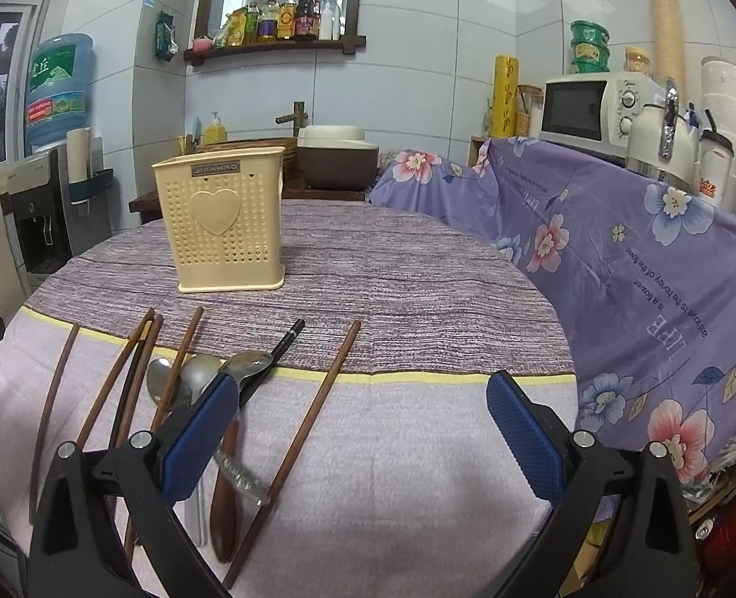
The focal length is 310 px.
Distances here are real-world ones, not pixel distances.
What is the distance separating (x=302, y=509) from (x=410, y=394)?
0.116 m

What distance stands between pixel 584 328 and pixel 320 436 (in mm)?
593

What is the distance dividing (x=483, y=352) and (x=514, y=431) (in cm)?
19.1

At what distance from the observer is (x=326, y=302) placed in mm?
333

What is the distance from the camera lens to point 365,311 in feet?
1.054

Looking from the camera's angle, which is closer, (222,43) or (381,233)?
(381,233)

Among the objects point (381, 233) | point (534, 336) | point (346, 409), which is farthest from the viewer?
point (381, 233)

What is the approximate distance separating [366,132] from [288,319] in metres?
1.135

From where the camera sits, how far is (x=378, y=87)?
3.523 feet

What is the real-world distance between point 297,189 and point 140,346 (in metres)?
0.704

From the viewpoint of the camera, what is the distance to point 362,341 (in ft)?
0.920

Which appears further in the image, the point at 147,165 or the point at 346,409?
the point at 147,165

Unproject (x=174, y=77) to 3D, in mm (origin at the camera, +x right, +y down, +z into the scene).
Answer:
(-803, -914, 852)

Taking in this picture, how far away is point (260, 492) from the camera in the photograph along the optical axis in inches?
5.27

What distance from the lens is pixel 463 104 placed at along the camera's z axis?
44.34 inches

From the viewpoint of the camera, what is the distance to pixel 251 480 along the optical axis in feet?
0.508

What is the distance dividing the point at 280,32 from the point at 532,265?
122.8 cm

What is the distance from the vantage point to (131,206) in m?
0.781

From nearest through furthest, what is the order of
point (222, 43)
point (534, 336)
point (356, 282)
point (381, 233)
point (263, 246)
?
point (534, 336), point (263, 246), point (356, 282), point (381, 233), point (222, 43)

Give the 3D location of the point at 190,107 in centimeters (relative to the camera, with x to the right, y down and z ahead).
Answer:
(-78.8, -83.9, 101.5)

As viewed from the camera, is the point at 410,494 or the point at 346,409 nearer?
the point at 410,494

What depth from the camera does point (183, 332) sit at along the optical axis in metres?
0.268

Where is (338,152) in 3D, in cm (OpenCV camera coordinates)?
(-7.6, -38.8, 76.0)
